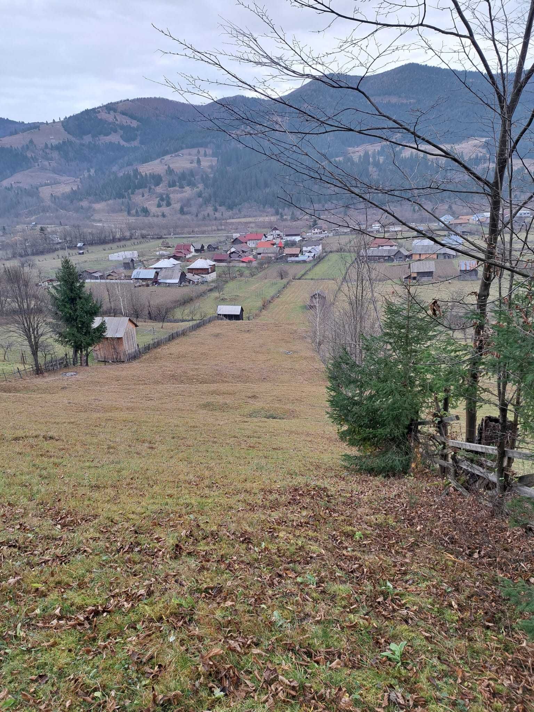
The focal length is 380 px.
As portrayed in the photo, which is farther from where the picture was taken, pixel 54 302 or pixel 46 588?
pixel 54 302

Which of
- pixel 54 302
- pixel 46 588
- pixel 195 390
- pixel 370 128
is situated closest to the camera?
pixel 370 128

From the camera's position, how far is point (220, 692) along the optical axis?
3.50m

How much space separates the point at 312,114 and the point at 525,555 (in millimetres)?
6308

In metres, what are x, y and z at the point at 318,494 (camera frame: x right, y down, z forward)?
(1.13, 3.04, 8.29)

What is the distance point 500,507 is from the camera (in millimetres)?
6559

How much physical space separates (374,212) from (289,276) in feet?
212

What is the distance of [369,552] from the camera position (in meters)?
5.82

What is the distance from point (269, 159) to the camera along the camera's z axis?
3.15 m

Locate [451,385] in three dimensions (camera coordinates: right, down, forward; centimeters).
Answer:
(355, 56, 728)

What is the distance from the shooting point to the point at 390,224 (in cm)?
321

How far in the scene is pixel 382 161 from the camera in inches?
211

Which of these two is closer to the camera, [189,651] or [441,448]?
[189,651]

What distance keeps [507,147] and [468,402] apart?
545cm

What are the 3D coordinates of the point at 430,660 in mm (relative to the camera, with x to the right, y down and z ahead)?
(1684, 3128, 3887)

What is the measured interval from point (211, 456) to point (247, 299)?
49.9m

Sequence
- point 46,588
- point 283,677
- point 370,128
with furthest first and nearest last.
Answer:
1. point 46,588
2. point 283,677
3. point 370,128

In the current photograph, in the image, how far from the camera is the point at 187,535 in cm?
627

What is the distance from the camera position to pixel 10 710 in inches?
131

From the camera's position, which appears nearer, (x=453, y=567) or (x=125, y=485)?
(x=453, y=567)

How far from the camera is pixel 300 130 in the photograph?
10.5 feet

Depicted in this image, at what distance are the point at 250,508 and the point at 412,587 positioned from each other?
343 cm

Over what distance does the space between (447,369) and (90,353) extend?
3631 centimetres
